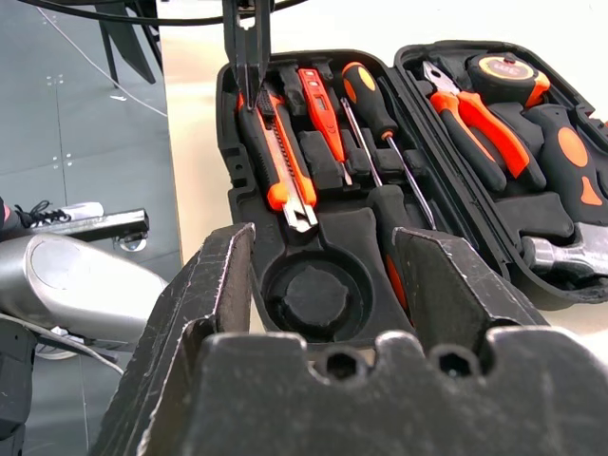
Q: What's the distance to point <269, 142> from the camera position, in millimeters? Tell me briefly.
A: Relative to the camera, point <269, 142> sits at a depth of 254 millimeters.
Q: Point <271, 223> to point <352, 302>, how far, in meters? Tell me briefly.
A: Going straight from point <271, 223> to point <352, 302> covers 0.06 meters.
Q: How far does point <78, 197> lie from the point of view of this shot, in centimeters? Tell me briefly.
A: From the viewpoint of this photo, point <78, 197> is 113 centimeters away.
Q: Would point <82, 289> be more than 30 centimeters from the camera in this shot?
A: yes
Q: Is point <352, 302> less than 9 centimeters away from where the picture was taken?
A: no
